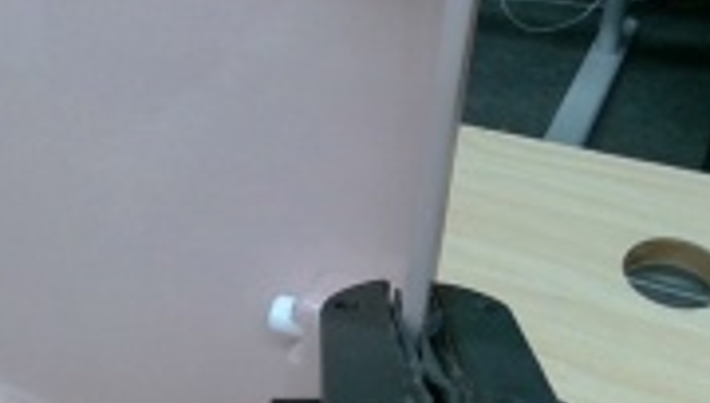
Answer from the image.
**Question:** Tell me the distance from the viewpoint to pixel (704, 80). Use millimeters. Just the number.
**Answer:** 1682

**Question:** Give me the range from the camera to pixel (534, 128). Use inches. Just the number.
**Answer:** 62.4

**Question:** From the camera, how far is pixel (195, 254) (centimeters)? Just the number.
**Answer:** 16.4

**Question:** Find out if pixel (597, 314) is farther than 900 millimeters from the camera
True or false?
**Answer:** False.

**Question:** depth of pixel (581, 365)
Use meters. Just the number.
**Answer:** 0.370

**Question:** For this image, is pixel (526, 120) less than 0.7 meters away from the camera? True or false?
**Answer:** False.

